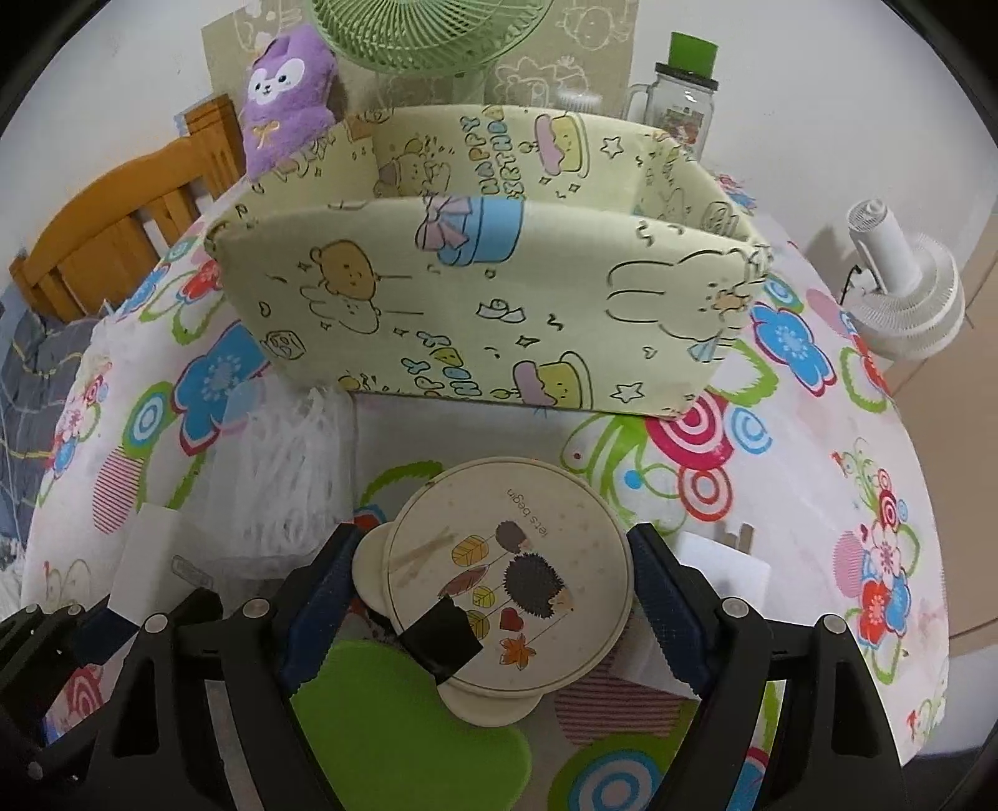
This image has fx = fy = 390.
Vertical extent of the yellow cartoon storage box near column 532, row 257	10.0 cm
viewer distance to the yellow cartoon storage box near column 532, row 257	10.0 cm
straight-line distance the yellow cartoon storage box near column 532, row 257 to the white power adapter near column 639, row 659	12.5 cm
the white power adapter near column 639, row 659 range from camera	9.9 cm
